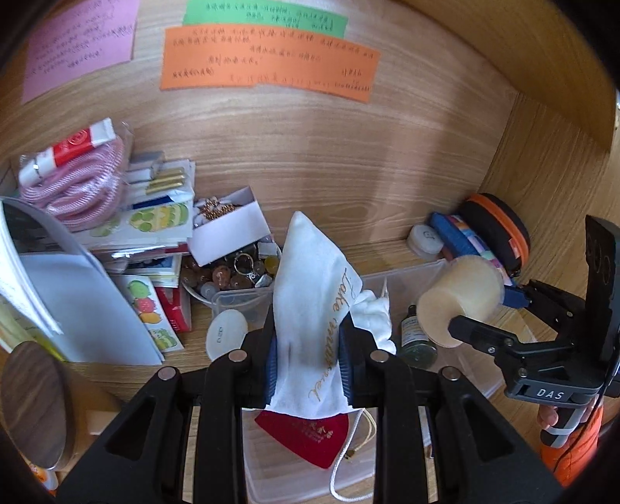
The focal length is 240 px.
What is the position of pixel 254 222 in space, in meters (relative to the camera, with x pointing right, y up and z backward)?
(-0.046, 0.024, -0.193)

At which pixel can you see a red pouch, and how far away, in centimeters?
(305, 436), 14.9 centimeters

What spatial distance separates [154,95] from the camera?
14.2cm

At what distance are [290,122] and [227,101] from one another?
67mm

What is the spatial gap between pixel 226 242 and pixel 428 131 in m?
0.289

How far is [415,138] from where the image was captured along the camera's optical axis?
270 mm

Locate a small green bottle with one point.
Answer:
(417, 337)

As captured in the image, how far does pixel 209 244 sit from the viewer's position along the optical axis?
189 mm

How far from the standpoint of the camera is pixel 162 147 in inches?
7.04

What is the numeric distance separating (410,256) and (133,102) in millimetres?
428

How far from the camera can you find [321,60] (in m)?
0.172

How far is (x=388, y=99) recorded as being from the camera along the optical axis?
0.726 ft

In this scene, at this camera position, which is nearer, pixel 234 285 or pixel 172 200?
pixel 172 200

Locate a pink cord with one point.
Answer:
[89,186]

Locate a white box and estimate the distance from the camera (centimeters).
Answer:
(229, 229), 18.8 centimeters

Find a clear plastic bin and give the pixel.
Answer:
[410, 279]

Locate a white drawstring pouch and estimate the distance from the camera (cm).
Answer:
(310, 294), 10.8 cm

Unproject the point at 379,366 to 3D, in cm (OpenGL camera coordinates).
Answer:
(2.3, -3.8, -7.0)

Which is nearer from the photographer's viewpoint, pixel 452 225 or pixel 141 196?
pixel 141 196

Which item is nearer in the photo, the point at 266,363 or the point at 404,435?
the point at 404,435

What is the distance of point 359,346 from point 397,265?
294 mm

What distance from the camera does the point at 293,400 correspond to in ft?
0.321

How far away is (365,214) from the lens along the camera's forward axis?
1.103 ft
